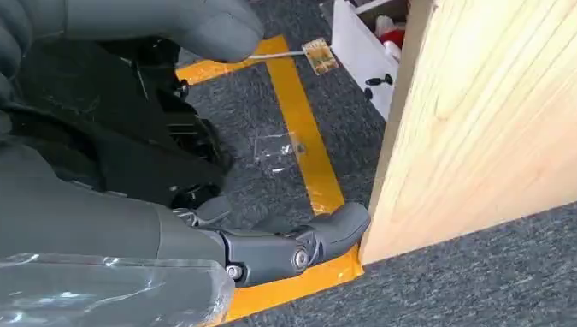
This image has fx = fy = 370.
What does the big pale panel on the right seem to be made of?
Light-coloured wood
What's the depth to the spot at pixel [245, 147]?
0.792 m.
From this vantage point, how far off is the spot at pixel [421, 46]?
It's about 0.162 m away.
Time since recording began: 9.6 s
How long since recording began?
It has been 9.6 seconds since recording began.
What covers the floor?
Dark grey carpet
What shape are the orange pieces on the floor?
They are long, straight strips.
how far apart the wooden panel at [503, 90] and the spot at pixel [421, 46]
Close to 0.087 m.
How far does the spot at pixel [245, 147] sit from the spot at pixel [522, 309]?
Close to 0.565 m.
